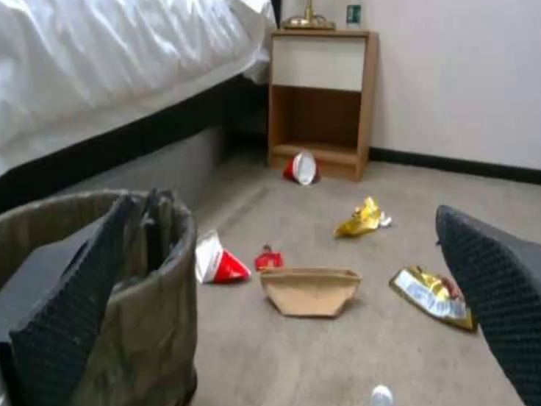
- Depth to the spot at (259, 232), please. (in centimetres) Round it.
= 102
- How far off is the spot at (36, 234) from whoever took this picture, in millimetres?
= 426
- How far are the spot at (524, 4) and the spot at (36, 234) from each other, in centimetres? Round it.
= 154
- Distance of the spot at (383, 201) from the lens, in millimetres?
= 1230
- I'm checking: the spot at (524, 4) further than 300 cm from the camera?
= No.
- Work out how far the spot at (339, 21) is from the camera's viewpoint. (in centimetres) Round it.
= 151
